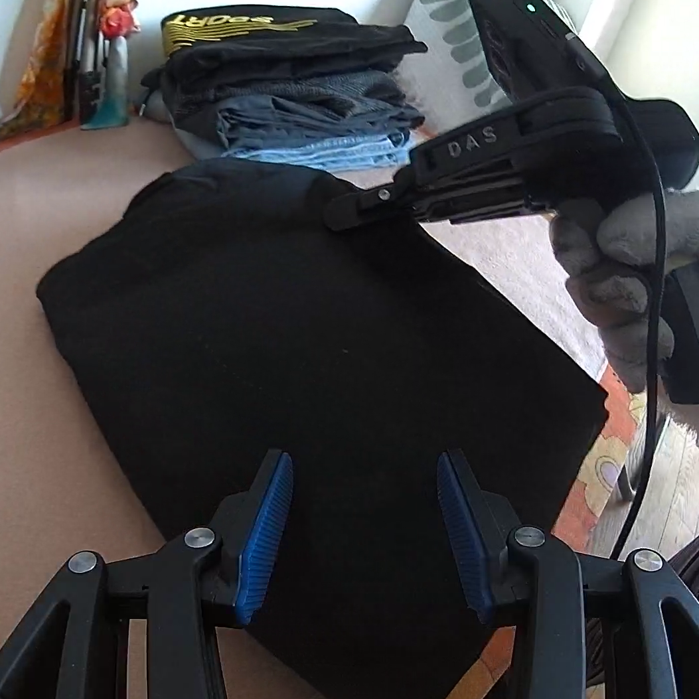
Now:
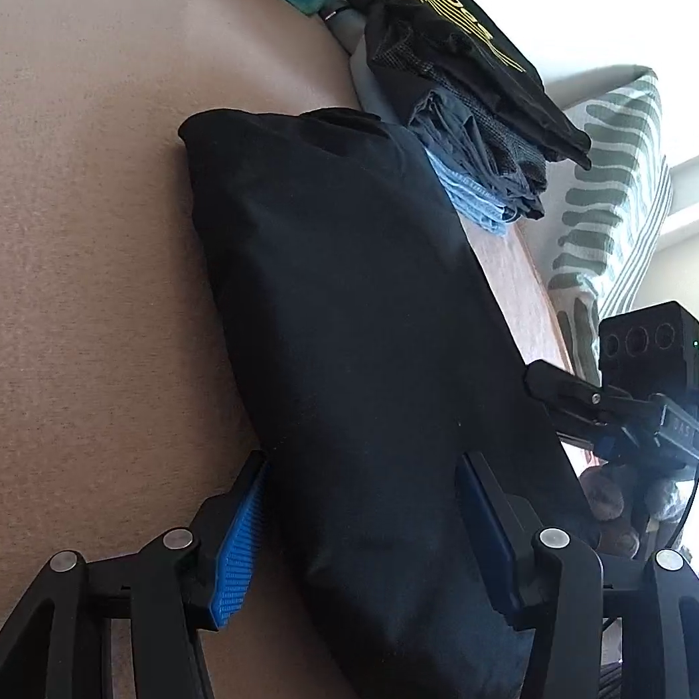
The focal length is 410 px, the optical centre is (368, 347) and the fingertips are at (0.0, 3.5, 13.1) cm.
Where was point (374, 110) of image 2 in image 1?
[203, 154]
